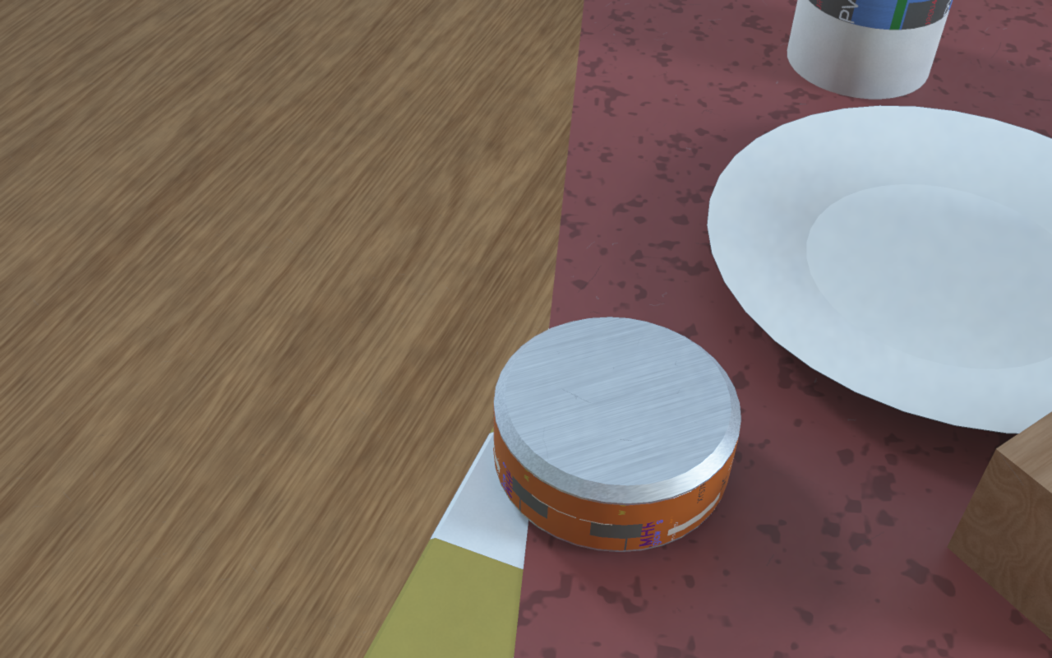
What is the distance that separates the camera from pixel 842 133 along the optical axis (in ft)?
1.750

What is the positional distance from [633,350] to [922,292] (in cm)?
14.9

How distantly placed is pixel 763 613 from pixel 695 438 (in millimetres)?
60

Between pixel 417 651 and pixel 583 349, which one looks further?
pixel 583 349

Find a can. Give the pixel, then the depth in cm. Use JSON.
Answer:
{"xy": [614, 433], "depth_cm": 37.0}

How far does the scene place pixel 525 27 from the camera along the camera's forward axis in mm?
2291

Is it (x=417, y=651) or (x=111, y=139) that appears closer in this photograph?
(x=417, y=651)

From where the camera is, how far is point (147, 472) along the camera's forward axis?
1.459 metres

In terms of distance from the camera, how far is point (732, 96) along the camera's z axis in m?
0.580

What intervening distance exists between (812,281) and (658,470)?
15.2 cm

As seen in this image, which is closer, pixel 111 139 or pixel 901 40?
pixel 901 40

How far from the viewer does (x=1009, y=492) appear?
1.144 ft

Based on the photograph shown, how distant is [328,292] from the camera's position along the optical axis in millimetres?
1712

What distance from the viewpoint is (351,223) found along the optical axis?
1831 mm

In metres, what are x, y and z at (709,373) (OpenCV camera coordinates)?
(0.064, 0.016, 0.391)

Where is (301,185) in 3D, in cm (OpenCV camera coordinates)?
(-38.2, -24.4, 190.0)

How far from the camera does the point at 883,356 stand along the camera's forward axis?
436mm

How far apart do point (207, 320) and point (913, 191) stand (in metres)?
1.318
